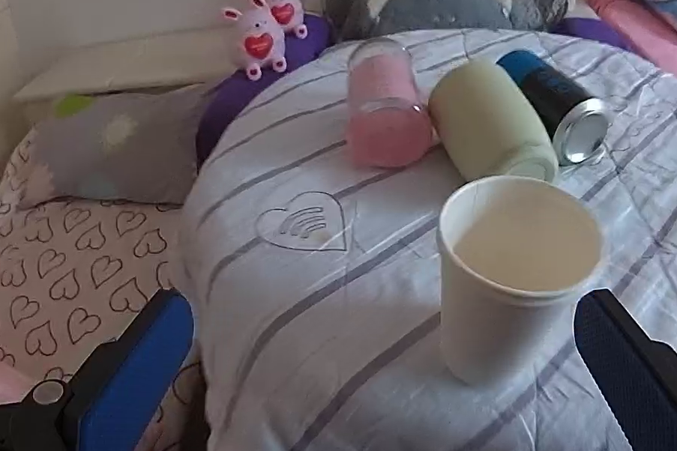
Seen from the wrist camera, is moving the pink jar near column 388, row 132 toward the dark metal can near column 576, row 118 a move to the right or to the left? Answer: right
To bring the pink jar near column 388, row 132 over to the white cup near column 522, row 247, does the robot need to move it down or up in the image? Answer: down
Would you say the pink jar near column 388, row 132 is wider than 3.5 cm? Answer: yes
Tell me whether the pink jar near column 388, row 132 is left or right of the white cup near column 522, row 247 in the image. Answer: left
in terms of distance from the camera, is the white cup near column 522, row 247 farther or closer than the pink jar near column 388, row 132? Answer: closer
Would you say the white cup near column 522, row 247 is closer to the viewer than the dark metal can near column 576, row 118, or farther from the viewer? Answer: closer
